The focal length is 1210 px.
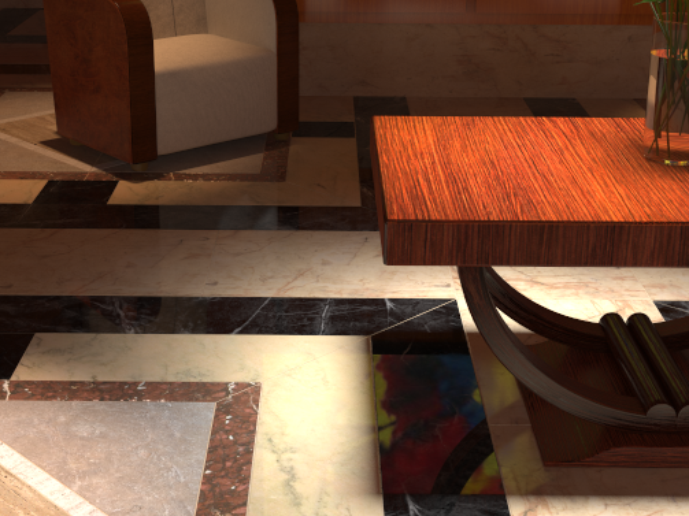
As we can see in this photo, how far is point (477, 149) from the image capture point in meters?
2.51

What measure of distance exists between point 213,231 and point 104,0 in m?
0.94

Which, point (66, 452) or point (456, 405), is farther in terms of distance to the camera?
point (456, 405)

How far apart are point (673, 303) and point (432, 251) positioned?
1235 millimetres

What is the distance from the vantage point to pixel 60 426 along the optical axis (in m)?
2.50

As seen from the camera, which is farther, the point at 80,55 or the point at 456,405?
the point at 80,55

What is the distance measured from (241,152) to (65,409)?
6.37ft

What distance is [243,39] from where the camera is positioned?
4.45 meters

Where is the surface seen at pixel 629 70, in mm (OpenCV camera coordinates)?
(1219, -803, 5165)

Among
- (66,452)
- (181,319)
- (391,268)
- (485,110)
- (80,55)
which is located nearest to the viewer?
(66,452)

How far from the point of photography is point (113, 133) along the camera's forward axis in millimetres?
4098

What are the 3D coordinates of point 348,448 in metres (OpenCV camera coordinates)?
(0.01, 0.37, 2.44)

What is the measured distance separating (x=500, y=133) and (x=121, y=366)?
3.27 ft

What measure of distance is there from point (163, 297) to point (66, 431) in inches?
27.4

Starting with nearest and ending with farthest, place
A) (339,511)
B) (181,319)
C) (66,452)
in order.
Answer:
1. (339,511)
2. (66,452)
3. (181,319)

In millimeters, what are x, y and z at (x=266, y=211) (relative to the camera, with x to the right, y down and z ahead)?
(-243, -145, 3762)

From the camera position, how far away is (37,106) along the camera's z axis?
16.3 ft

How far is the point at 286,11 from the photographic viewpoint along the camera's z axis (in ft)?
14.2

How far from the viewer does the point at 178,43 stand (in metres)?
4.27

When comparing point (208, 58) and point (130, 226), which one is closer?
point (130, 226)

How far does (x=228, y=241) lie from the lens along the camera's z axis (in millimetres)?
3511

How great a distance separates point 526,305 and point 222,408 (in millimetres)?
704

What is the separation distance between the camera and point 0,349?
9.28ft
